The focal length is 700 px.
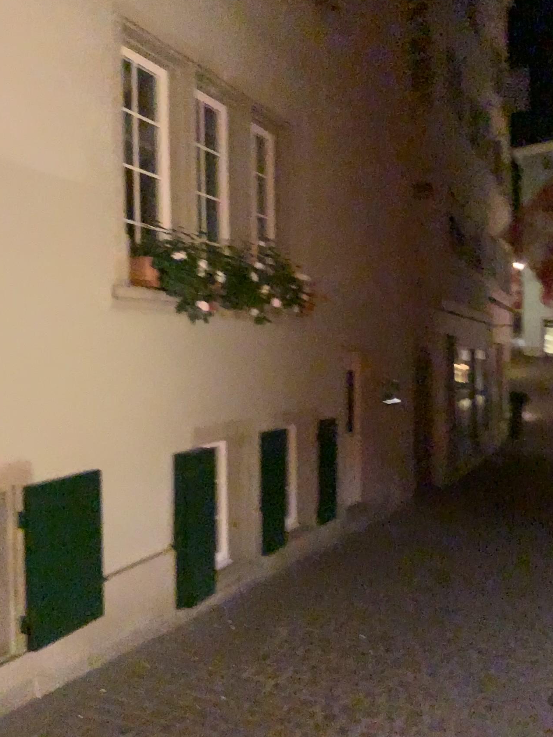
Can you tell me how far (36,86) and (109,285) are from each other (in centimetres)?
110

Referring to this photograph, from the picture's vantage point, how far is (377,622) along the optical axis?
466 centimetres

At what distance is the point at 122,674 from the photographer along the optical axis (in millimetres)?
3830

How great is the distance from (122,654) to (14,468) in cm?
139

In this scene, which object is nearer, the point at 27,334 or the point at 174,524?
the point at 27,334

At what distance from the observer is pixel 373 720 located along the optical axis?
3.36 m

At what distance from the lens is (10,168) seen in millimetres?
3370

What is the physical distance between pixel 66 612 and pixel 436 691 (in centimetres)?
198

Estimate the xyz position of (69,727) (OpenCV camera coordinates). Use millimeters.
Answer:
(-958, 1662, 3267)

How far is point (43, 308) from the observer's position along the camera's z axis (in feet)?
11.8

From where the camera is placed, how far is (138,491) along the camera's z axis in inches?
169

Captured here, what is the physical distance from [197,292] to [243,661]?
7.32 ft

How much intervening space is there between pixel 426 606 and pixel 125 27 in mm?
4271

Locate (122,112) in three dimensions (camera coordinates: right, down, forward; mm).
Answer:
(-918, -1523, 4148)

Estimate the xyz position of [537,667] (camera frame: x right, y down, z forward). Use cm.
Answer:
(149, 171, 399)

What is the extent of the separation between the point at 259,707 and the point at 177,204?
323 centimetres

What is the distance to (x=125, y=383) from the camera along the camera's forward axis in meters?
4.17

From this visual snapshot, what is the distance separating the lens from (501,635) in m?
4.44

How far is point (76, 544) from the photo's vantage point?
3.71m
